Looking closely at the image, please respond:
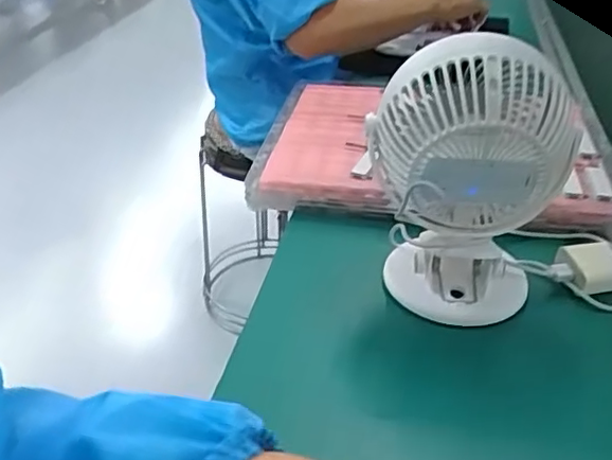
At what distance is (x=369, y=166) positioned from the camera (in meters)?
0.637

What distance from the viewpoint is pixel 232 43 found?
42.36 inches

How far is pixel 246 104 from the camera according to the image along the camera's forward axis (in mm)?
1165

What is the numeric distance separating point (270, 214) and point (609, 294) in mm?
1229

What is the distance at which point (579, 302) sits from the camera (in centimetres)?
52.5

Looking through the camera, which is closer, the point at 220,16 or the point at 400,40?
the point at 400,40

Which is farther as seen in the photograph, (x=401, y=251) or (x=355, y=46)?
(x=355, y=46)

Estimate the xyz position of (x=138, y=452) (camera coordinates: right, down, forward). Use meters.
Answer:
(-0.067, 0.088, 0.259)

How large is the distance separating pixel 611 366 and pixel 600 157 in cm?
27.0

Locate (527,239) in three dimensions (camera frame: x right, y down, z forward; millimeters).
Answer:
(201, 8, 589)

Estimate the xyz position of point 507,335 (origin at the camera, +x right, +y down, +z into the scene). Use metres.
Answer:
(0.156, 0.081, 0.502)

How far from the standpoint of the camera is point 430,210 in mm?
488

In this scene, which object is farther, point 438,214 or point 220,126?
point 220,126

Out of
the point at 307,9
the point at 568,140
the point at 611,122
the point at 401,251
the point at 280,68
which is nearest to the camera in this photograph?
the point at 568,140

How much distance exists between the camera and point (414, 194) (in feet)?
1.572

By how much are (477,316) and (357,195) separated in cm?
18.4

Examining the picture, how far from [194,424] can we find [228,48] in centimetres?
91.9

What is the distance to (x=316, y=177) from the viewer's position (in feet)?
2.126

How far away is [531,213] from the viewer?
0.489 metres

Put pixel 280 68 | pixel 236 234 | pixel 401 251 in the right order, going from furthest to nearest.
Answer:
pixel 236 234 > pixel 280 68 > pixel 401 251

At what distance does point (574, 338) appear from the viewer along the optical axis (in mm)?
500

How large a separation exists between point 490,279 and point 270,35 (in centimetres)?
55.8
